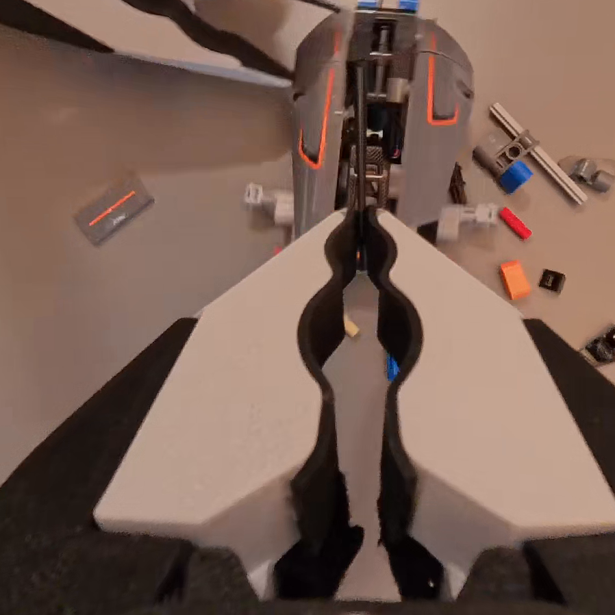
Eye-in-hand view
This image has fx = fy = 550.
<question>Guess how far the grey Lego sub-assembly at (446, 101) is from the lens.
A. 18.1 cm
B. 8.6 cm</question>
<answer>A</answer>
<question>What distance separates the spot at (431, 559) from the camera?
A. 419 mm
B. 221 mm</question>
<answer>B</answer>
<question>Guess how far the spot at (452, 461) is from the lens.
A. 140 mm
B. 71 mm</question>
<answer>B</answer>
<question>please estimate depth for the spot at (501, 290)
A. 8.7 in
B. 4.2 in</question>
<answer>A</answer>
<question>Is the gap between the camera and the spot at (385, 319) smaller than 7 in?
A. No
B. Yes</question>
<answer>B</answer>
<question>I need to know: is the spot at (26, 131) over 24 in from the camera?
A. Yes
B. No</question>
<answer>B</answer>
